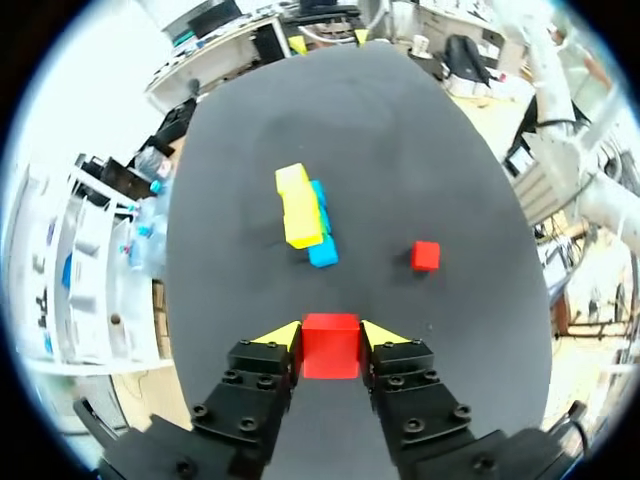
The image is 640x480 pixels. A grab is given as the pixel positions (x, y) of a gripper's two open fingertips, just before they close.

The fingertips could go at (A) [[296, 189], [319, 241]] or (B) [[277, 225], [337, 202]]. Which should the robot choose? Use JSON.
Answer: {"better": "B", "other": "too_narrow"}

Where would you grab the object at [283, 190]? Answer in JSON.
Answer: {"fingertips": [[278, 228], [330, 188]]}

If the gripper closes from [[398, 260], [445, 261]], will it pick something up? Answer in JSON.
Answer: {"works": true}

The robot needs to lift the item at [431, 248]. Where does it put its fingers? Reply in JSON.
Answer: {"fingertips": [[403, 256], [441, 261]]}

